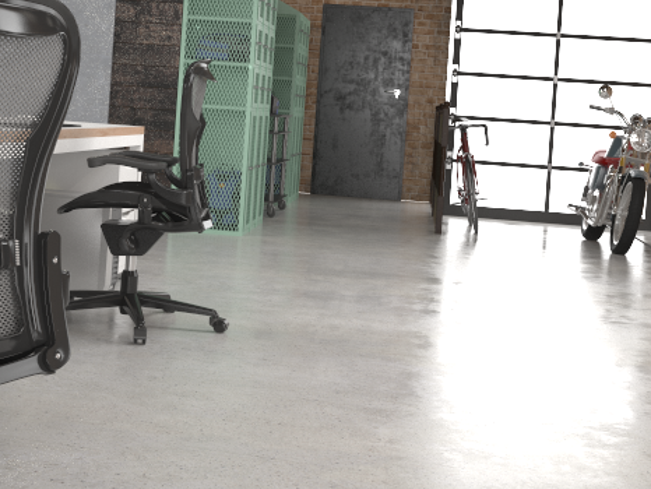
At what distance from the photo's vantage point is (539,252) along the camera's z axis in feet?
30.5

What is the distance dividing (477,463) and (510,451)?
178 mm

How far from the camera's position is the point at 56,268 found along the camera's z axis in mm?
2236

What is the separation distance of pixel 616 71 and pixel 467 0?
176 centimetres

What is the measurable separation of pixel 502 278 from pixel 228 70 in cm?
274

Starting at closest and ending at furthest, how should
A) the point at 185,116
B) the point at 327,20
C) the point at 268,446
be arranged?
the point at 268,446, the point at 185,116, the point at 327,20

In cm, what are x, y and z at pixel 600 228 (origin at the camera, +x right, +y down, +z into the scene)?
(238, -15, 1095)

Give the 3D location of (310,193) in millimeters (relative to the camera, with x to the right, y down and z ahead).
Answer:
(-163, -564, 13635)

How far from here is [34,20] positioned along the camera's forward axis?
2090 mm

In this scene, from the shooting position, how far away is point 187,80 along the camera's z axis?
15.1 feet

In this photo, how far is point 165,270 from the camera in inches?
262

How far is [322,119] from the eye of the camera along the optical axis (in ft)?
44.4

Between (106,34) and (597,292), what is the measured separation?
3.82m

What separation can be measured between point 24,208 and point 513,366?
9.46 ft

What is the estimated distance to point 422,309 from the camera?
5.99 meters

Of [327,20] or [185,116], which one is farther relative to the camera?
[327,20]

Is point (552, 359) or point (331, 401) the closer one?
point (331, 401)

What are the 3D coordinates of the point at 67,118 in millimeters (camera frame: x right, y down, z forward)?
(-1825, -891, 8648)

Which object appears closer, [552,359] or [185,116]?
[185,116]

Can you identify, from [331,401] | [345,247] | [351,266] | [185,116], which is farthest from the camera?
[345,247]

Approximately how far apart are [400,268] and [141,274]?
1.75m

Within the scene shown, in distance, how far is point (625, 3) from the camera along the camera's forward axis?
521 inches

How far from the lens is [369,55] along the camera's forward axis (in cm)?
1342
